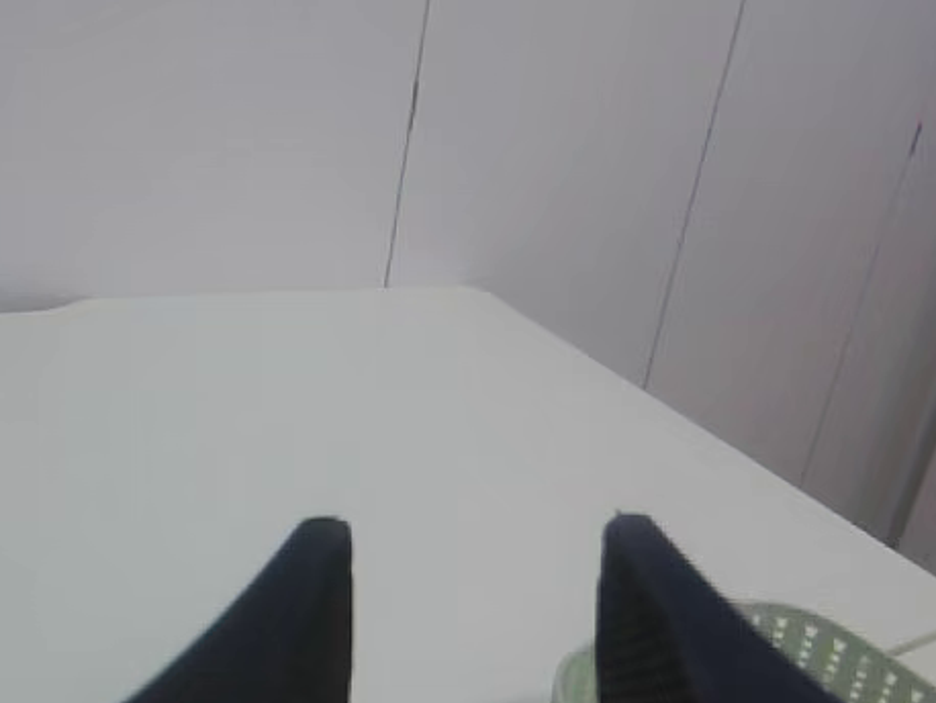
in-plane offset from the tool axis to the basket near (896, 699):
Right by 6.7 inches, down by 8.3 inches
approach-axis distance from the gripper tips to the basket near (896, 699):
8.8 inches
